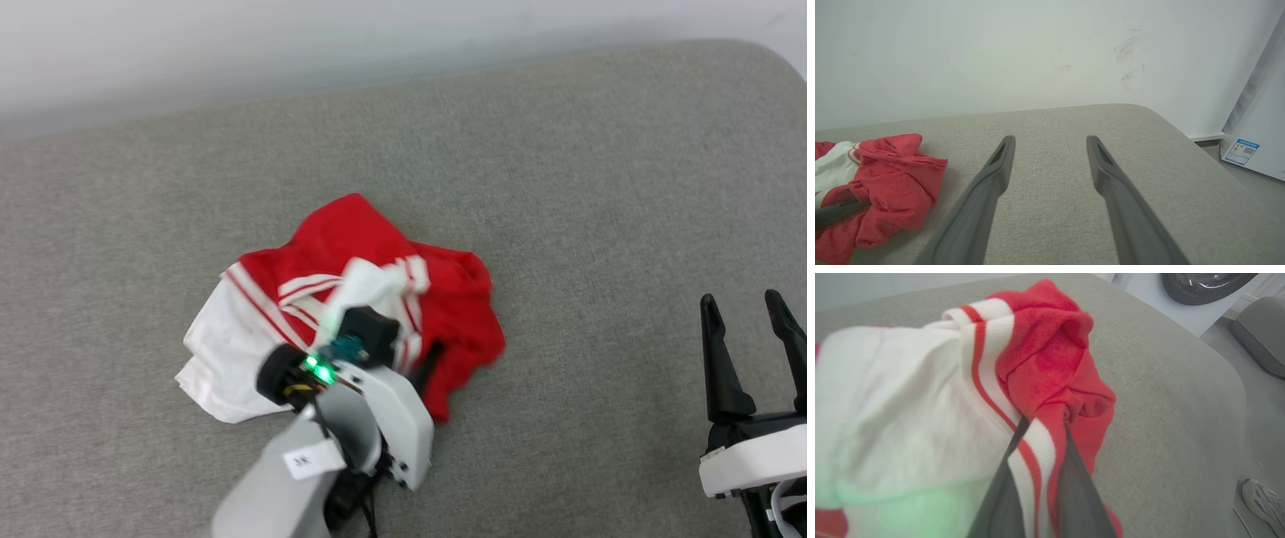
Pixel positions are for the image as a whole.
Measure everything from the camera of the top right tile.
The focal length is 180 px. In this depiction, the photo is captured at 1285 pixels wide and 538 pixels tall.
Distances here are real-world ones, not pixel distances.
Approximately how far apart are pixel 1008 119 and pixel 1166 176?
1.106 ft

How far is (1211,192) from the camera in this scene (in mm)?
242

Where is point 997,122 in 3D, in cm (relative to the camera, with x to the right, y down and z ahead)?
(-11.9, -1.9, 42.1)

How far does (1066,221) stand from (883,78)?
700 mm

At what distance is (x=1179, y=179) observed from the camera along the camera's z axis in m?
0.263

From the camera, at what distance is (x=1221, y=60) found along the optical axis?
61.1 cm

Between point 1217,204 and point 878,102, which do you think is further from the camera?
point 878,102

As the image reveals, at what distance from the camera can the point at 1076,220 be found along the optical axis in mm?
217

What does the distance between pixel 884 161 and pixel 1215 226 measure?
1.280 ft

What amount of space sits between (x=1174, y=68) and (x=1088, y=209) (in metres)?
0.633

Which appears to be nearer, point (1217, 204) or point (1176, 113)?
point (1217, 204)

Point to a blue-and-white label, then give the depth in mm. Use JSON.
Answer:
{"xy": [1241, 151], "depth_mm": 697}

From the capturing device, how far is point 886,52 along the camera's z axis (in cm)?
51.5

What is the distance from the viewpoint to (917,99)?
1.959 feet

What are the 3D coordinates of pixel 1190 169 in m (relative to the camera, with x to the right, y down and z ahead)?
(0.227, 0.062, 0.281)

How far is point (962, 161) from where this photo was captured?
304mm

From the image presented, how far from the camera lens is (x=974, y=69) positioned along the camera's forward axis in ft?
1.852

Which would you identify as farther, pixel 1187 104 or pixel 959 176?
pixel 1187 104
